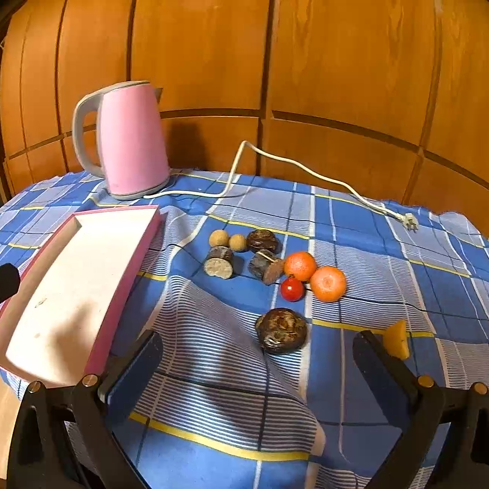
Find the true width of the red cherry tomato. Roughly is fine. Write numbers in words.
twenty-five millimetres
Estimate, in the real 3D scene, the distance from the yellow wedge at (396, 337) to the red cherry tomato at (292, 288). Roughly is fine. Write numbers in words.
one hundred twenty-seven millimetres
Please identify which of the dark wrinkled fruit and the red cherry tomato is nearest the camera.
the dark wrinkled fruit
